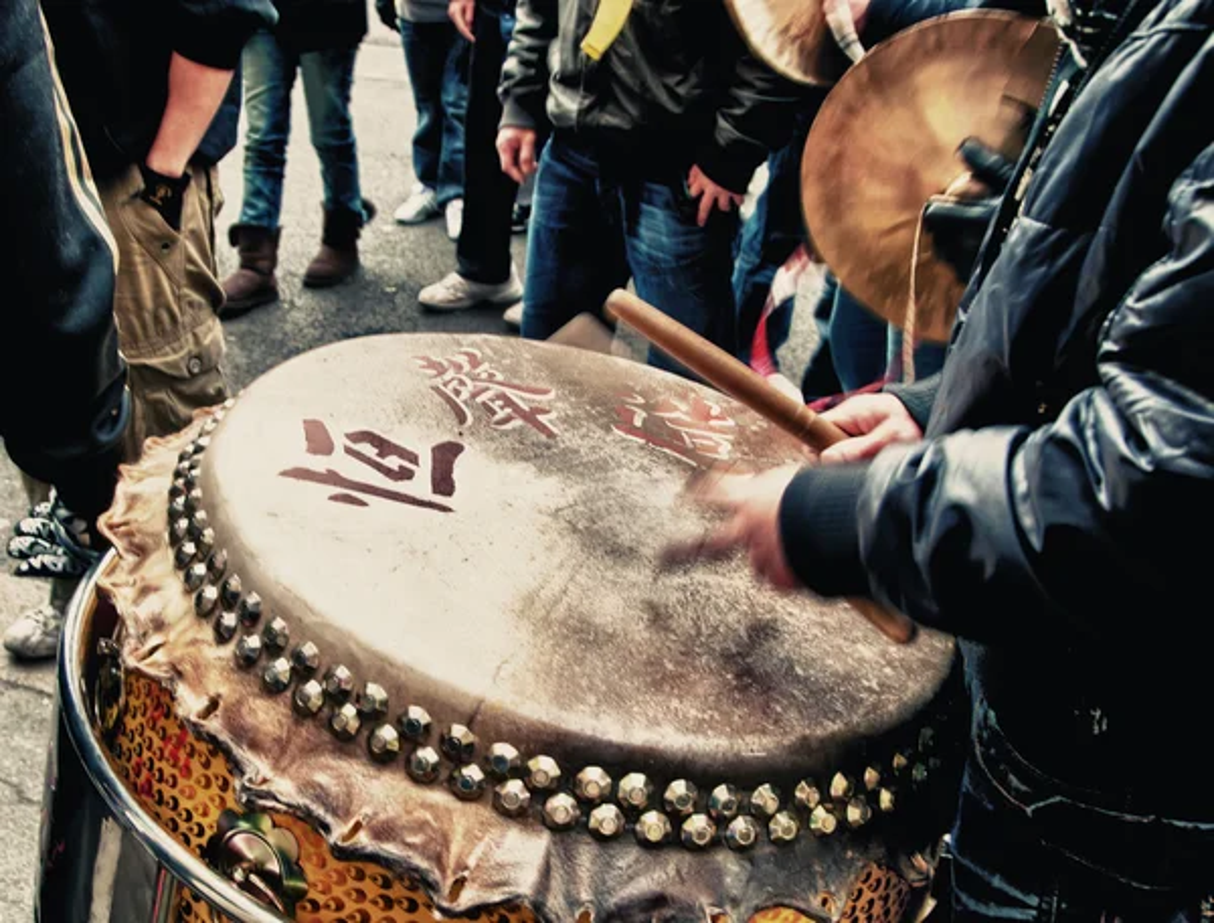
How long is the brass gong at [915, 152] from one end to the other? I'd say 0.33 metres.
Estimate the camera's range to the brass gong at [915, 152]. The depth is 1.92 metres.
